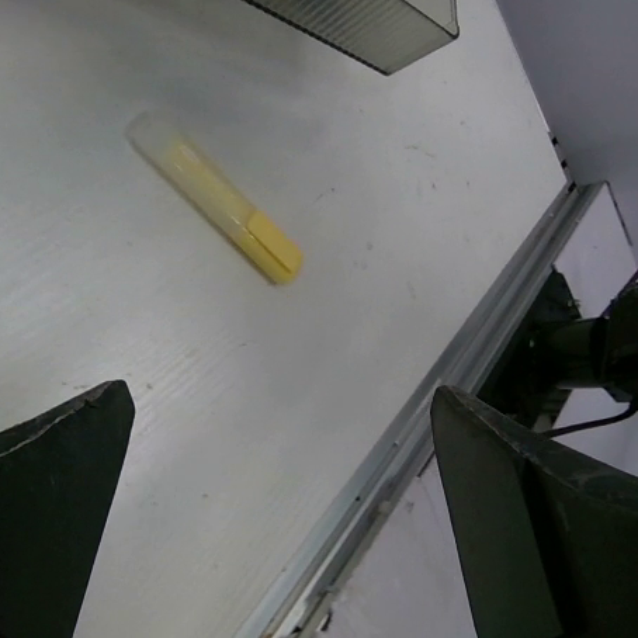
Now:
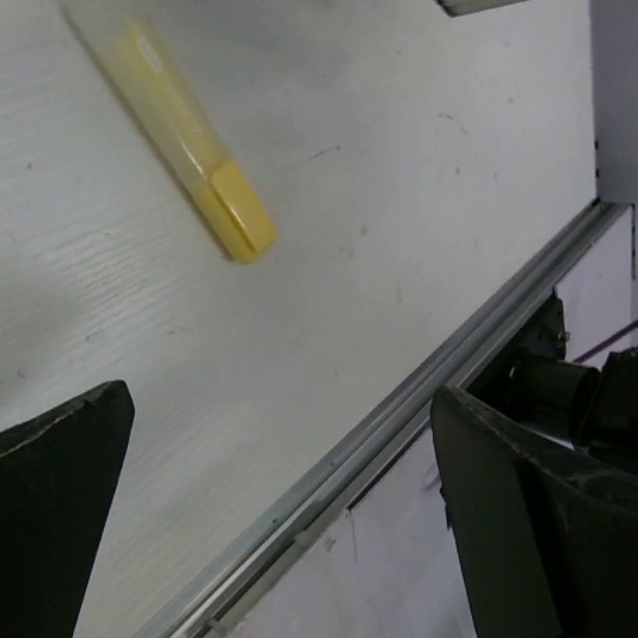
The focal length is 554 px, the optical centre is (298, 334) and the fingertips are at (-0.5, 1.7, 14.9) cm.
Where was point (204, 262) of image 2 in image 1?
[253, 289]
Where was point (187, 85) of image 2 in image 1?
[217, 167]
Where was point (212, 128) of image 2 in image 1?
[240, 192]
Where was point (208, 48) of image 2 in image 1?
[225, 141]
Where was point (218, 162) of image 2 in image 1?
[249, 214]
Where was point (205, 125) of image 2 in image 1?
[235, 191]
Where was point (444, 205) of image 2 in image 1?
[431, 215]
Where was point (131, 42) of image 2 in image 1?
[177, 151]
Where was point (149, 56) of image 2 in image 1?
[190, 155]
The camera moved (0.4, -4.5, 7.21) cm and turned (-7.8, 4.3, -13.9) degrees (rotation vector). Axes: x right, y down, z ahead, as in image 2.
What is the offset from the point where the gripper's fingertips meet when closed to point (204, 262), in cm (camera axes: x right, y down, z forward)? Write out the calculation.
In image 1: (253, 289)
Lens distortion: small
Without the rotation = (253, 289) rotated by (7.8, -4.3, 13.9) degrees = (232, 197)
Parallax in y = 197 − 262 = -65 px
Pixels from centre = 197 − 334 = -137 px
Depth = (focal length × move down − pixels from centre × move ahead) ÷ parallax = (554 × (-4.5) − (-137) × 7.21) ÷ (-65) = (-2493 − (-987.77)) ÷ (-65) = -1505.23 ÷ (-65) = 23.2 cm
Right of the camera = (x − centre x) × depth ÷ focal length = (204 − 298) × 23.2 ÷ 554 = -3.9 cm
Down from the camera = (y − centre y) × depth ÷ focal length = (262 − 334) × 23.2 ÷ 554 = -3.0 cm
From the fingertips = (right, down, depth) − fingertips = (-3.9, -3.0, 23.2) − (-0.5, 1.7, 14.9) = (-3.4, -4.7, 8.3) cm
Is that point where the fingertips would close? no
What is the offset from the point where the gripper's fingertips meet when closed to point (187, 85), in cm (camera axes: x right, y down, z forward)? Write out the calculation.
In image 1: (217, 167)
Lens distortion: small
Without the rotation = (217, 167) rotated by (7.8, -4.3, 13.9) degrees = (224, 58)
Parallax in x = 224 − 187 = 37 px
Pixels from centre = 224 − 298 = -74 px
Depth = (focal length × move right − pixels from centre × move ahead) ÷ parallax = (554 × 0.4 − (-74) × 7.21) ÷ 37 = (221.6 − (-533.54)) ÷ 37 = 755.14 ÷ 37 = 20.4 cm
Right of the camera = (x − centre x) × depth ÷ focal length = (187 − 298) × 20.4 ÷ 554 = -4.1 cm
Down from the camera = (y − centre y) × depth ÷ focal length = (85 − 334) × 20.4 ÷ 554 = -9.2 cm
From the fingertips = (right, down, depth) − fingertips = (-4.1, -9.2, 20.4) − (-0.5, 1.7, 14.9) = (-3.6, -10.9, 5.5) cm
Is that point where the fingertips would close? no
